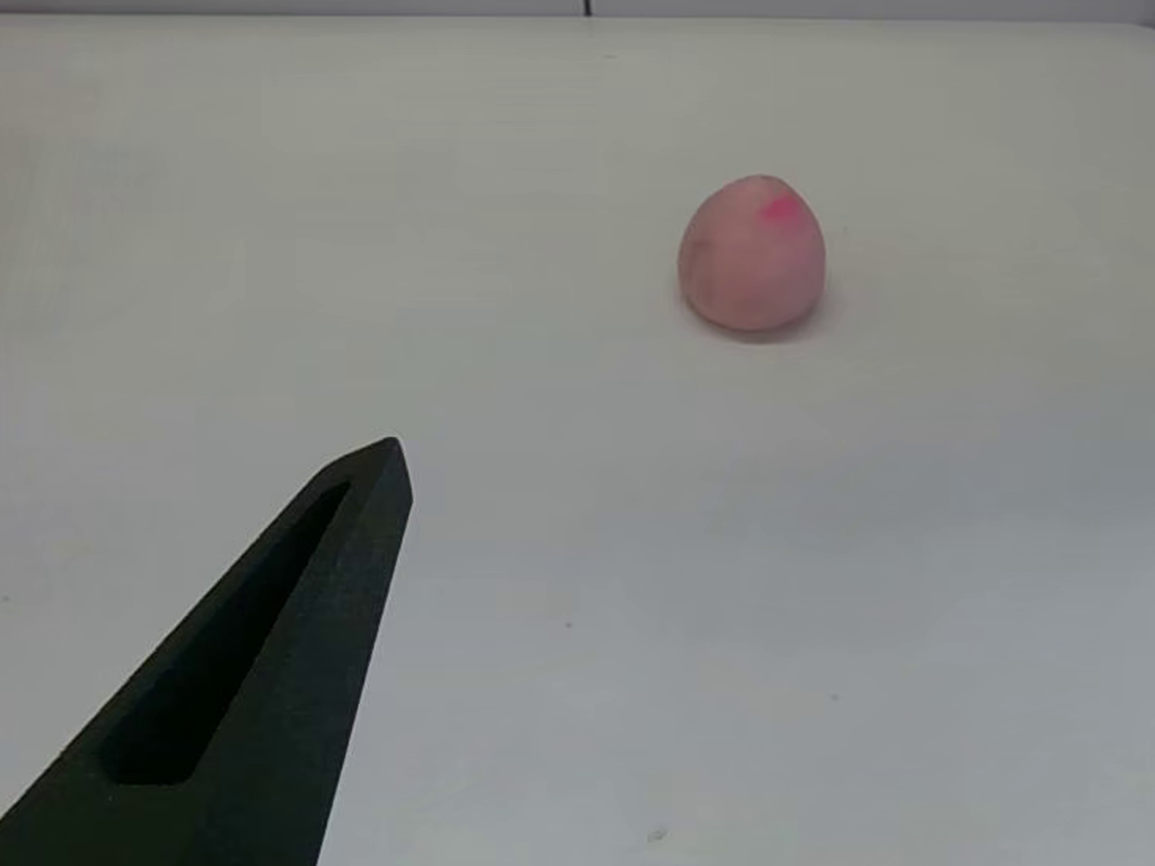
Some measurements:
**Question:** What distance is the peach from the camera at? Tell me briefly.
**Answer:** Depth: 38.9 centimetres.

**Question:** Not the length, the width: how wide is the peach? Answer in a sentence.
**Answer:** It's about 5.9 centimetres across.

